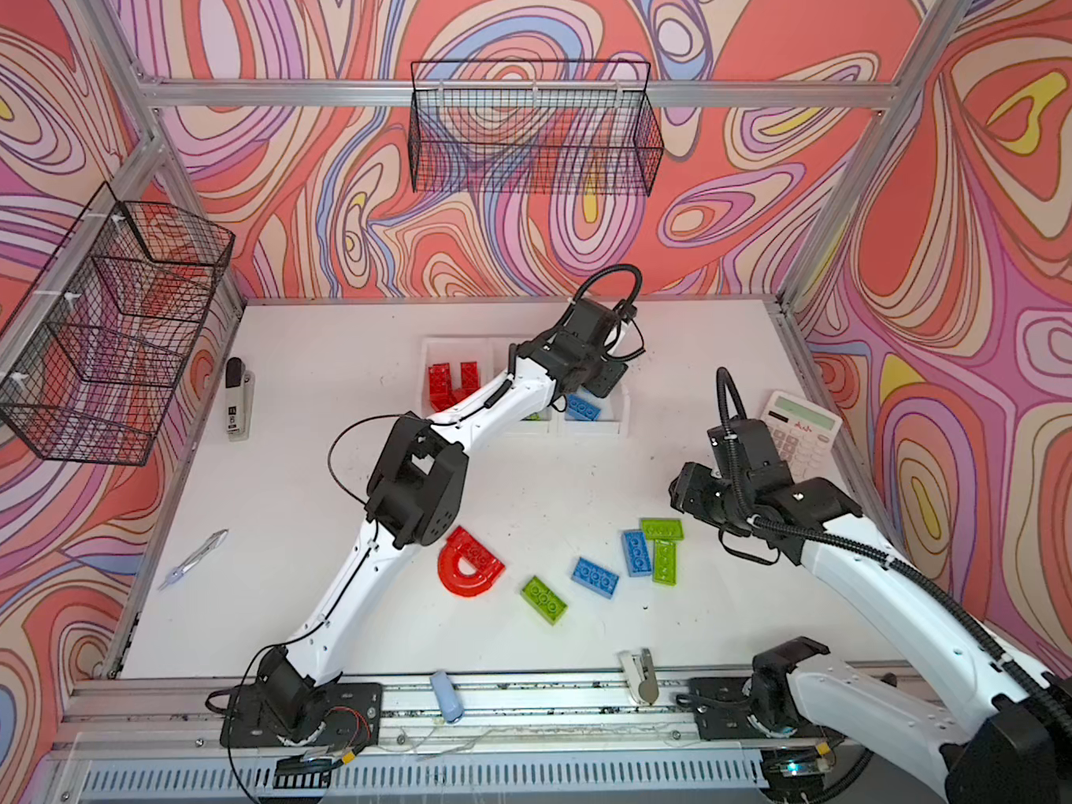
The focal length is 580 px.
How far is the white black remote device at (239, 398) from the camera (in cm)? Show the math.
Physical size ≈ 16.2 cm
Edge pixels: (239, 355), (239, 441)
Size in the image = 441 − 355 = 86 px
Distance = focal length × physical size ÷ size in the image = 580 × 16.2 ÷ 86 = 109.3 cm
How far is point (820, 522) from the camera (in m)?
0.557
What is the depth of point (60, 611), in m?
0.750
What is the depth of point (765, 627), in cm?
83.3
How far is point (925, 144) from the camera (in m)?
0.903
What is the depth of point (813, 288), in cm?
121.0
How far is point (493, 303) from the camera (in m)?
1.293
